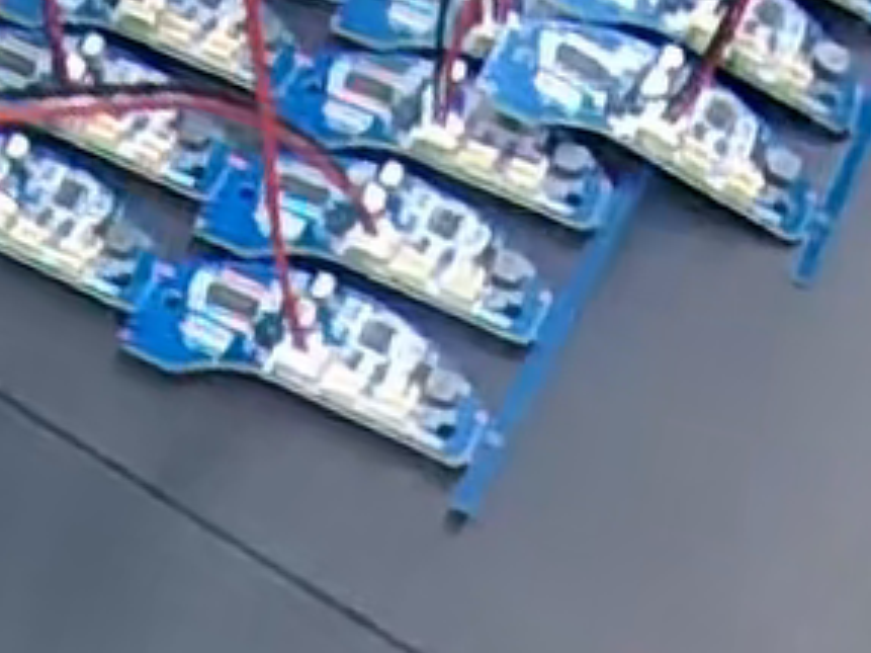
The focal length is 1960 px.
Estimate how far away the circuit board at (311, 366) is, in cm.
34.4
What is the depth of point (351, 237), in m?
0.35
